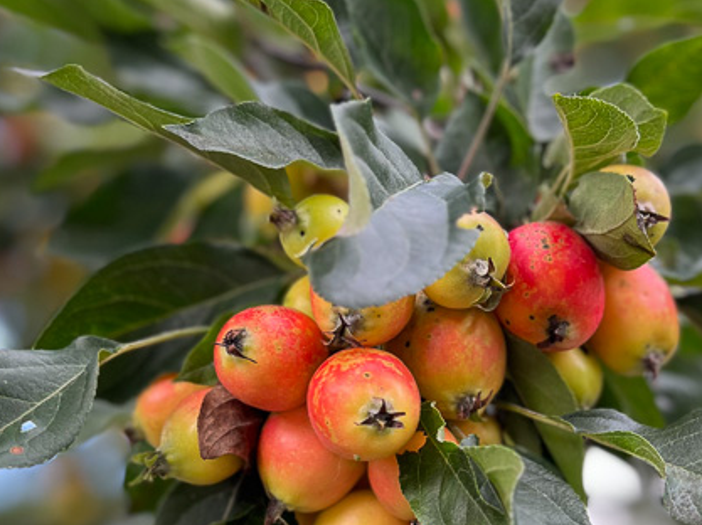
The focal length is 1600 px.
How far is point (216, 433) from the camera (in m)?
0.33
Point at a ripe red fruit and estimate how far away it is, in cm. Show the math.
Position in the image: (553, 286)
Edge pixels: (546, 221), (558, 350)
Span in the image = √((558 - 546)² + (350 - 221)²) = 130 px
Physical span ≈ 2.7 cm
Distance from the camera = focal length × physical span / span in the image = 1600 × 2.7 / 130 = 33.2 cm
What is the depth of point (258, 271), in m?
0.38
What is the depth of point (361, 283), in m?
0.27
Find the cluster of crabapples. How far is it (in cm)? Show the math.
Position in the image: (391, 377)
Edge pixels: (179, 478), (669, 211)
Span in the image = √((669 - 179)² + (478 - 211)²) = 558 px
Physical span ≈ 11.5 cm
Distance from the camera = focal length × physical span / span in the image = 1600 × 11.5 / 558 = 33.0 cm
